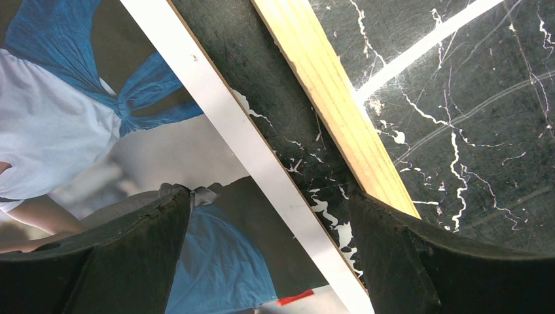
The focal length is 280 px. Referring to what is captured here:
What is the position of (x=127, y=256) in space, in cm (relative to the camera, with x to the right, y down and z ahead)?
(-4.4, 3.0, 8.6)

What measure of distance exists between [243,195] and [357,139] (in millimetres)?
65

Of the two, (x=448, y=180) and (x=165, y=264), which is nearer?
(x=165, y=264)

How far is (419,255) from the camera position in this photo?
0.08 m

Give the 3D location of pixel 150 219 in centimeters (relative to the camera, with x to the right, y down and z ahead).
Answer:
(-4.4, 2.2, 10.2)

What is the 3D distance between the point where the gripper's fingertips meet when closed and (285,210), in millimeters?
15

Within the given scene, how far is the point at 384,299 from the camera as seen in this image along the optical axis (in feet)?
0.34

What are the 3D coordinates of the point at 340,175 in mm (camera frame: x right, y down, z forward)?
(37, 9, 153)

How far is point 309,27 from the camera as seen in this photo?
0.12 meters

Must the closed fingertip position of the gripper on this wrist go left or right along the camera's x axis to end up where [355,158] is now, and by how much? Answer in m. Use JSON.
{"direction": "right", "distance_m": 0.044}

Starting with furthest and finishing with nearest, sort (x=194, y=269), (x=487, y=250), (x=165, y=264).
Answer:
(x=194, y=269), (x=165, y=264), (x=487, y=250)

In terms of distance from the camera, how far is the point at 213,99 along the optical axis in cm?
13.2

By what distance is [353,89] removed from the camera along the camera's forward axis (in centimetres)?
13.6

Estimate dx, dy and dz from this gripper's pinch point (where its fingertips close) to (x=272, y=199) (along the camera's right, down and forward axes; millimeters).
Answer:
(3, 4, 3)

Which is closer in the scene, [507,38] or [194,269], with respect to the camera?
[507,38]

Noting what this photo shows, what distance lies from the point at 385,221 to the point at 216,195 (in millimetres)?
86

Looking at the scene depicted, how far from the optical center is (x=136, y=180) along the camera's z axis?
0.478 ft

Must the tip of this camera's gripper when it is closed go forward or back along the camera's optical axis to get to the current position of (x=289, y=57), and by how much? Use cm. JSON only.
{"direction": "back", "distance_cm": 2.5}

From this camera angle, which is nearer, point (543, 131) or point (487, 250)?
point (487, 250)

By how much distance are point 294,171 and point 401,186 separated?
6.0cm

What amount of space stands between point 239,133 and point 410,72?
87mm

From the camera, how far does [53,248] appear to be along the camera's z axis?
7.3 centimetres

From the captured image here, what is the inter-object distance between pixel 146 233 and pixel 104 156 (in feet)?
0.21

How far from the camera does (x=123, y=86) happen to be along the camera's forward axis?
0.420 ft

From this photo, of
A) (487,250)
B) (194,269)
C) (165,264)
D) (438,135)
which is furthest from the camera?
(194,269)

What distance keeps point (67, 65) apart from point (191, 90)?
0.181 feet

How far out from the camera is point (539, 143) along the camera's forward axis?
151 mm
